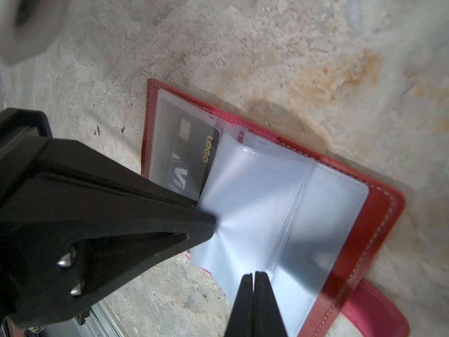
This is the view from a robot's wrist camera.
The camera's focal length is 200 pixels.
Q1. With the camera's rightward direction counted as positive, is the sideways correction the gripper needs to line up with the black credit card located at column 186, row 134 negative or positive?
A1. negative

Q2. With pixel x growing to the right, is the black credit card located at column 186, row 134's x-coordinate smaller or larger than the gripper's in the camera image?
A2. smaller

